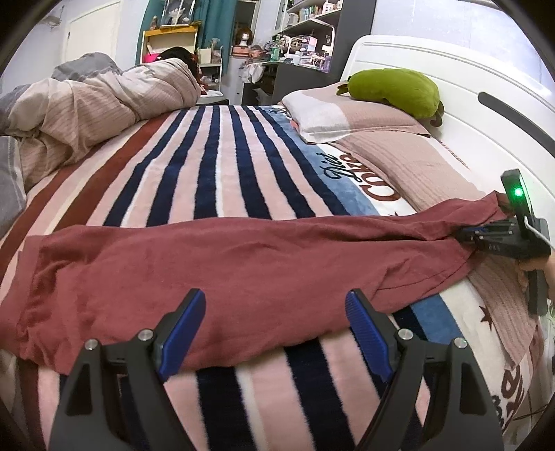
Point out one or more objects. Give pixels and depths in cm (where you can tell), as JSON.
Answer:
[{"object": "bunched duvet", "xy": [90, 103]}, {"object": "green plush", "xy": [395, 90], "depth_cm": 51.0}, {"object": "white headboard", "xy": [468, 90]}]

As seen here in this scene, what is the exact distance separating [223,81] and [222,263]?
2.76 m

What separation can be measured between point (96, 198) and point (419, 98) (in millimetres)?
895

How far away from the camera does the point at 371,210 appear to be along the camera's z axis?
344 millimetres

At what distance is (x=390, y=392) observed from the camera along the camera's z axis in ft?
0.14

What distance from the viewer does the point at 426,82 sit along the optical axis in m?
0.46

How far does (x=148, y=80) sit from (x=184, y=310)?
2.742ft

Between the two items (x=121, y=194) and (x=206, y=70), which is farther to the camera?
(x=206, y=70)

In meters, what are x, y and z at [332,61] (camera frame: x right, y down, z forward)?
(0.364, -1.087, 0.986)

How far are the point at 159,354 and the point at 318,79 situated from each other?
1437 mm

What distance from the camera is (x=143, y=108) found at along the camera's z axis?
535 millimetres

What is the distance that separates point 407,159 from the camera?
0.41 meters

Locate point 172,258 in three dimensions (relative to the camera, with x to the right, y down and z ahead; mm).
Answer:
(-98, 24, 185)

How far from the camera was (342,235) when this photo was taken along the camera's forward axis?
0.814ft

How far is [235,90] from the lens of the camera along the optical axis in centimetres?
221.3

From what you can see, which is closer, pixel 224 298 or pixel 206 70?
pixel 224 298

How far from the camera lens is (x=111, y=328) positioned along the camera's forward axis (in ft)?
0.39

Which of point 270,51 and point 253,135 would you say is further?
point 270,51
